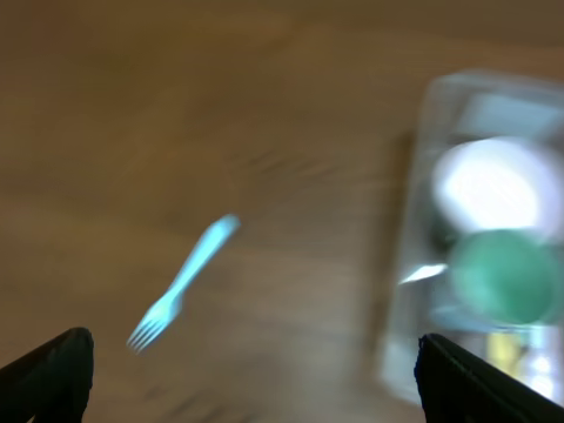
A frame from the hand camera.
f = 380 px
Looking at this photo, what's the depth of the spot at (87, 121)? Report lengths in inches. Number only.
19.8
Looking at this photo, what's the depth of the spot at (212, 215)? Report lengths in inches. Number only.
17.5
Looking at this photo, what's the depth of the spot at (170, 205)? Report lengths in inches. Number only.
17.8
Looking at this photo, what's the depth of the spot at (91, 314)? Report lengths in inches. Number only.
15.7
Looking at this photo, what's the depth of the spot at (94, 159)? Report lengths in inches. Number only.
18.9
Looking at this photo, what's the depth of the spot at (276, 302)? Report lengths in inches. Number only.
15.9
